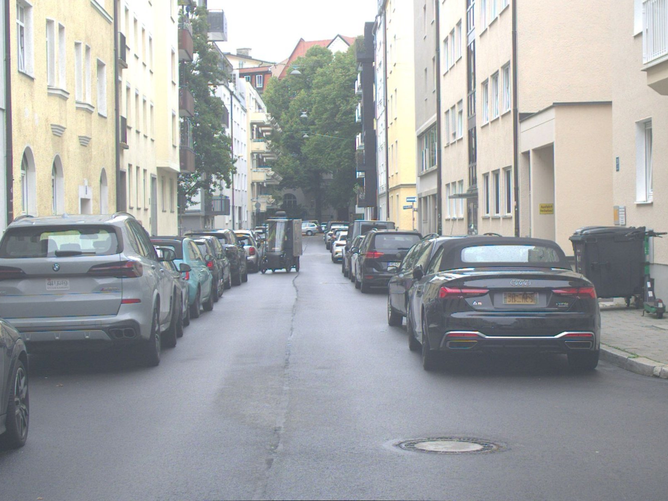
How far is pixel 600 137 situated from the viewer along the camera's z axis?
102 feet

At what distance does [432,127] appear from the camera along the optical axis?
6852 cm

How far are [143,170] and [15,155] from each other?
74.2ft

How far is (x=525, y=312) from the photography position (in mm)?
14266

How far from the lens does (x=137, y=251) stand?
51.4 feet

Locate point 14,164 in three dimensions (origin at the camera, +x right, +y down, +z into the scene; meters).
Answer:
(-6.38, -1.70, 28.50)

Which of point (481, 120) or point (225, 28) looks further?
point (225, 28)

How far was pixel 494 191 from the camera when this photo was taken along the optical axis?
44.0m

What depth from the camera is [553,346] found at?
14.2m

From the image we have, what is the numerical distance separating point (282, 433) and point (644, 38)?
15450 millimetres

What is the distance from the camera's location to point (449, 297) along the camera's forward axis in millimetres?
14264

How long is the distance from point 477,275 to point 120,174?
1234 inches

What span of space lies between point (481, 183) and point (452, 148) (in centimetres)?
1151

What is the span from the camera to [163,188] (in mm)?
56536

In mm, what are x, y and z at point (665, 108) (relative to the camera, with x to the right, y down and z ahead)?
(5262, -2235, 22744)

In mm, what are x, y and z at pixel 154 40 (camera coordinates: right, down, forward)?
(-6881, -7976, 54657)

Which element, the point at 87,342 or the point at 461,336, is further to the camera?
the point at 87,342

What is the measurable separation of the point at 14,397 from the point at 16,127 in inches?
787

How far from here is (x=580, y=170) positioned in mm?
31012

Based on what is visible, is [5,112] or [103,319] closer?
[103,319]

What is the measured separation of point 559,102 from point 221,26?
39.8 meters

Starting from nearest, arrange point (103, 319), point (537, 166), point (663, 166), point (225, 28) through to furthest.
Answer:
1. point (103, 319)
2. point (663, 166)
3. point (537, 166)
4. point (225, 28)

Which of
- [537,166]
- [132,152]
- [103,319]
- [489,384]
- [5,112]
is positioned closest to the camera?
[489,384]
